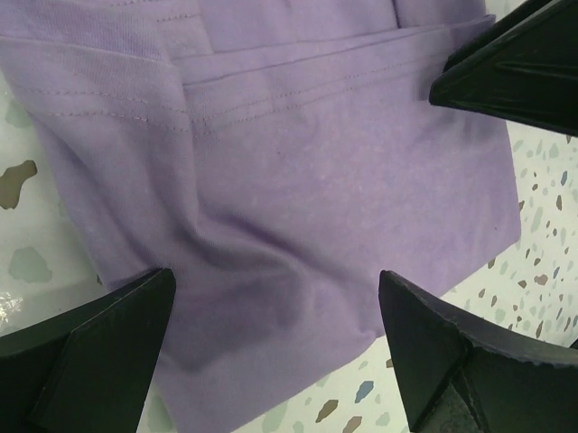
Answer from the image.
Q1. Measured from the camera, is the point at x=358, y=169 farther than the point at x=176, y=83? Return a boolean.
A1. True

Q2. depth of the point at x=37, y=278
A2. 13.4cm.

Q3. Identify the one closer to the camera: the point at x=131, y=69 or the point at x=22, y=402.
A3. The point at x=22, y=402.

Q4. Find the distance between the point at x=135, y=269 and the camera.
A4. 13.3cm.

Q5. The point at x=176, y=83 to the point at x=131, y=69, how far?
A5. 1.6cm.

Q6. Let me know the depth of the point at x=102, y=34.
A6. 11.7cm.

